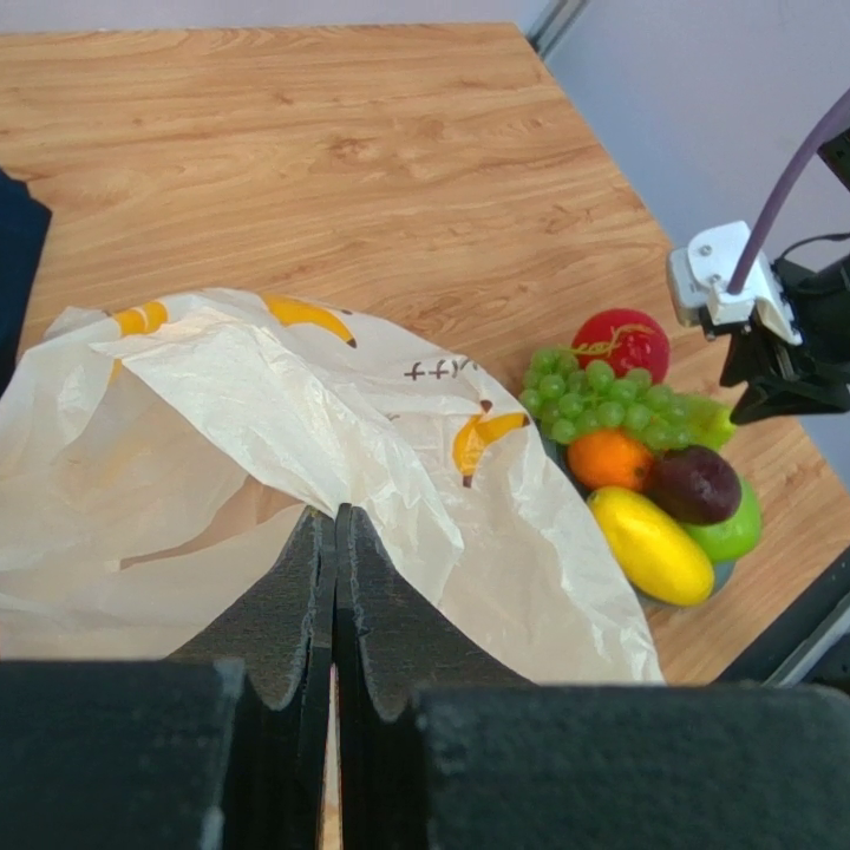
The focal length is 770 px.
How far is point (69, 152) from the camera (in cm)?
56.9
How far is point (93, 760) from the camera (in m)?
0.03
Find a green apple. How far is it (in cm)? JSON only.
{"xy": [725, 538], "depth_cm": 57.6}
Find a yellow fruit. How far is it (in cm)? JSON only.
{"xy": [662, 558], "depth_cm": 55.6}
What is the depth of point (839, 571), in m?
0.75
